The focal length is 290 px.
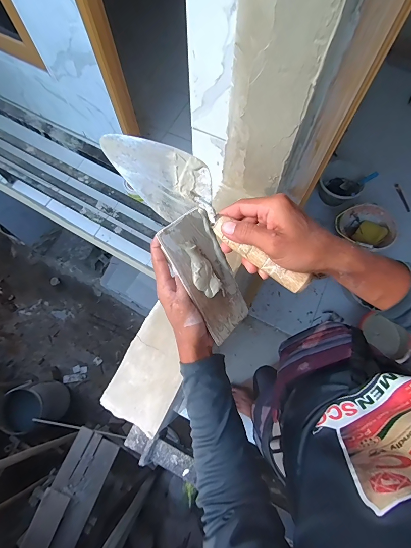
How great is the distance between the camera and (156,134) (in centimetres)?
214.9

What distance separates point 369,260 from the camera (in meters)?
0.320

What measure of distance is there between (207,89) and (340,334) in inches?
20.46

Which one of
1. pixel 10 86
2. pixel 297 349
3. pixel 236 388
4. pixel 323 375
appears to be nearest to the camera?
pixel 323 375

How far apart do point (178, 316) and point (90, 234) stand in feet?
5.420

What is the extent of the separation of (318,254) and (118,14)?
6.871 feet

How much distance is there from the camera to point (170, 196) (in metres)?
0.403

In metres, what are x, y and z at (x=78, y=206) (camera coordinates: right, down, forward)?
(-0.712, -0.381, 1.649)

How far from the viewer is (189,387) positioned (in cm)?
38.9

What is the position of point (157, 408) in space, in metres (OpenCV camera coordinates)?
(-0.072, 0.203, 0.443)

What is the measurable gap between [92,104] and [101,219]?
69.8cm

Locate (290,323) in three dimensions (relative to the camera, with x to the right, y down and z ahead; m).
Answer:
(0.430, 0.252, 1.489)

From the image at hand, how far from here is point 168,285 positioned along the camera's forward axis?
40.2cm

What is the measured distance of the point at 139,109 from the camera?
207.0 cm

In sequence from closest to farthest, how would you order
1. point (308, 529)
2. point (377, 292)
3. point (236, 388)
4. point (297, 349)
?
point (308, 529) → point (377, 292) → point (297, 349) → point (236, 388)

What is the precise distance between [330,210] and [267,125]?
138.2cm

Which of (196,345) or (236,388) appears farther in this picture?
(236,388)

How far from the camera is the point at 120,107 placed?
160.9 centimetres

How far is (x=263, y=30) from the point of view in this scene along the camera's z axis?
311 millimetres

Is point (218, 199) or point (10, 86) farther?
point (10, 86)

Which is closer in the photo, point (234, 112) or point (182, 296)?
point (182, 296)

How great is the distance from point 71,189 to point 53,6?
75.0cm

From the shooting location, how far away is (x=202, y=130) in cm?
57.0
